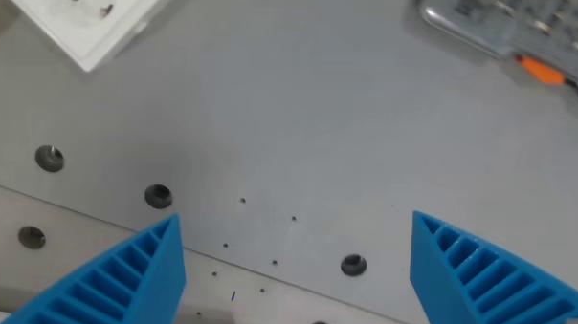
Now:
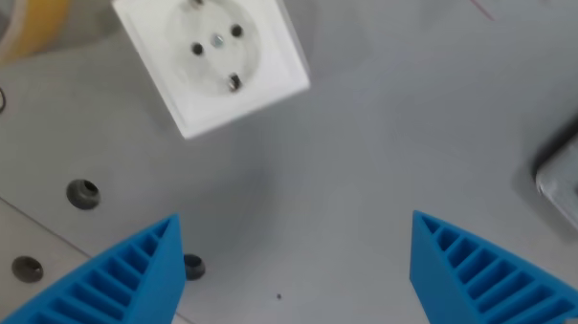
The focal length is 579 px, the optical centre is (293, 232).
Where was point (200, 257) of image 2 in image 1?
[166, 187]
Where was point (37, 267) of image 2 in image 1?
[41, 235]
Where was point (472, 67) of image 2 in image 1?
out of view
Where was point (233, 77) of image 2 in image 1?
[108, 8]
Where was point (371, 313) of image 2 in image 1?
[328, 190]
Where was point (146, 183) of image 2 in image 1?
[95, 133]
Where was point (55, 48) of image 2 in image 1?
out of view
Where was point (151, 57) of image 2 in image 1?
[34, 11]
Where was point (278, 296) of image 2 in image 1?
[243, 200]
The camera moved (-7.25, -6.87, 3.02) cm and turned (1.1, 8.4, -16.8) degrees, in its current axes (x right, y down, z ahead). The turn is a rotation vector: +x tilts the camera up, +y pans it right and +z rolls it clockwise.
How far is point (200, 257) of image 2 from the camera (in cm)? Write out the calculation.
In image 1: (166, 187)
Lens distortion: small
With the camera's turn undone = (166, 187) rotated by (-1.1, -8.4, 16.8) degrees = (93, 147)
Shift in y = 147 − 257 = -110 px
Pixels from centre = 147 − 232 = -85 px
Depth = (focal length × move down − pixels from centre × move ahead) / shift = (579 × (-6.87) − (-85) × 3.02) / (-110) = (-3977.73 − (-256.7)) / (-110) = -3721.03 / (-110) = 33.8 cm
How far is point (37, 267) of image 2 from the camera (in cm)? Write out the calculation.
In image 1: (41, 235)
Lens distortion: small
With the camera's turn undone = (41, 235) rotated by (-1.1, -8.4, 16.8) degrees = (-57, 155)
Shift in y = 155 − 267 = -112 px
Pixels from centre = 155 − 232 = -77 px
Depth = (focal length × move down − pixels from centre × move ahead) / shift = (579 × (-6.87) − (-77) × 3.02) / (-112) = (-3977.73 − (-232.54)) / (-112) = -3745.19 / (-112) = 33.4 cm
